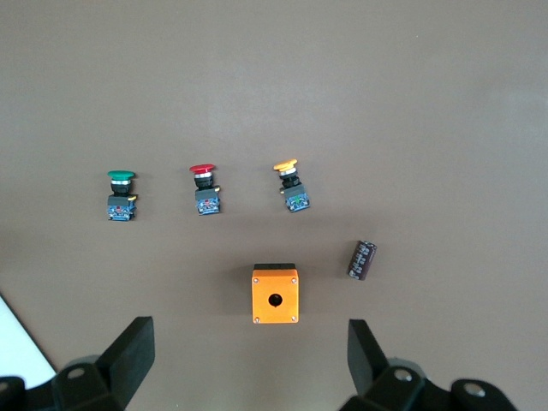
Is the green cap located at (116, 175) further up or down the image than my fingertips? up
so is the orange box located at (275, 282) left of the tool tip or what no
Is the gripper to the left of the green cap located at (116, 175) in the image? no
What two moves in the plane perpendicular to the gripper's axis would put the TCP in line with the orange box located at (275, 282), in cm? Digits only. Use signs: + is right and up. 1.3, -9.7
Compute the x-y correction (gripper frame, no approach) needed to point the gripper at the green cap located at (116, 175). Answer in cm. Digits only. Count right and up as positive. -23.5, 6.8
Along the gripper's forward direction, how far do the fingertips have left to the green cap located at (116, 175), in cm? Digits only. 36.5
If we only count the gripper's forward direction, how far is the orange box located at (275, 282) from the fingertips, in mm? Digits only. 340
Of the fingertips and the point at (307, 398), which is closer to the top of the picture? the fingertips
